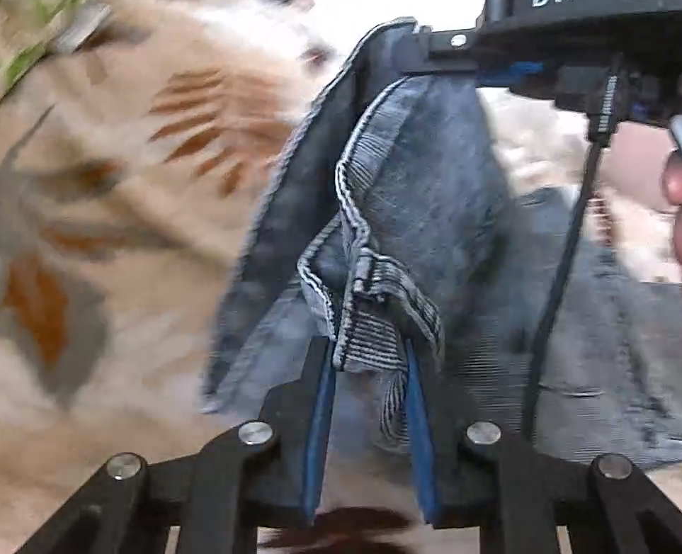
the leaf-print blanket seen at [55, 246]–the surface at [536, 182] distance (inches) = 16
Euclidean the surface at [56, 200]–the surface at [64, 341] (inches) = 3
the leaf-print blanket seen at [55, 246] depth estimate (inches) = 6
